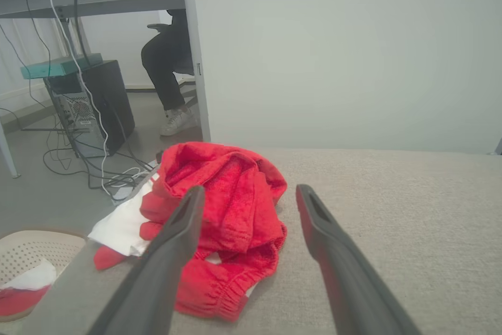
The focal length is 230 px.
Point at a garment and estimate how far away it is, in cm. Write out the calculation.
Pixel: (221, 208)
Opposite edges: (198, 316), (224, 145)
Size in pixels = sqrt((224 - 198)^2 + (316 - 145)^2) = 173 px
Physical size ≈ 15.9 cm
Depth = focal length * physical size / size in pixels = 230 * 15.9 / 173 = 21.1 cm
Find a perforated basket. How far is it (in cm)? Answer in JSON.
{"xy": [4, 268], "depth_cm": 59.5}
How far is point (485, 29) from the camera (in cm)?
56.9
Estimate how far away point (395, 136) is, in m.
0.76
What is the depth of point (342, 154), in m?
0.47
